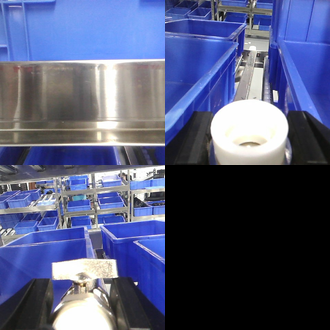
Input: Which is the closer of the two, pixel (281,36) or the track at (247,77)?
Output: Pixel (281,36).
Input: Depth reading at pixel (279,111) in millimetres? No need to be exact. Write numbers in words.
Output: One hundred three millimetres.
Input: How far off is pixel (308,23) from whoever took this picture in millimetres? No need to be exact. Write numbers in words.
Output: Four hundred ninety-eight millimetres.
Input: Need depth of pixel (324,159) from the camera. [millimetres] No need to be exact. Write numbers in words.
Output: Seventy-two millimetres.
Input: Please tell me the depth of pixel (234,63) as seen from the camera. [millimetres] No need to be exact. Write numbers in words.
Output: Four hundred eighty-three millimetres.
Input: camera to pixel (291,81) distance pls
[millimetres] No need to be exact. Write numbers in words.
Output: Two hundred fifty-six millimetres.
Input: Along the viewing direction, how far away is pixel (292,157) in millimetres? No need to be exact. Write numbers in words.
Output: Eighty-seven millimetres.
